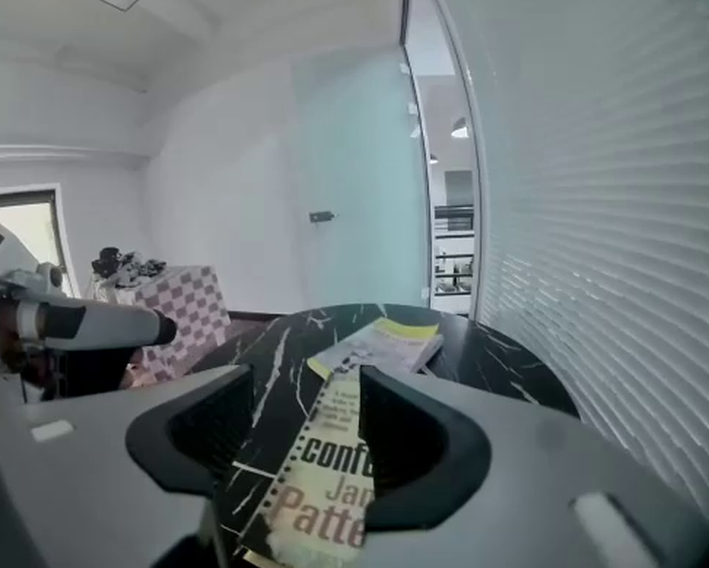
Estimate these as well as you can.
### Report the depth value at the spot at pixel (x=183, y=352). In metres, please. Number only.
1.14

### how far away is the spot at pixel (x=219, y=202) from the spot at pixel (x=277, y=301)
In metres, please. Number only.
1.11

### Seen from the camera, which is farther off, the spot at pixel (x=219, y=202) or the spot at pixel (x=324, y=155)?
spot at pixel (x=219, y=202)

### Work out how far the spot at pixel (x=464, y=254) is from the camera's viewpoint. In metres, please. Number only.
1.97

### Give an estimate of the distance between the spot at pixel (x=162, y=352) and the spot at pixel (x=143, y=304). In metres, please. Number only.
0.32

### For this image, determine the depth of the spot at pixel (x=277, y=301). In metres, please. Number only.
1.99

### What's the distance to the spot at pixel (x=143, y=304) from the camera position in metres? Number only.
0.86

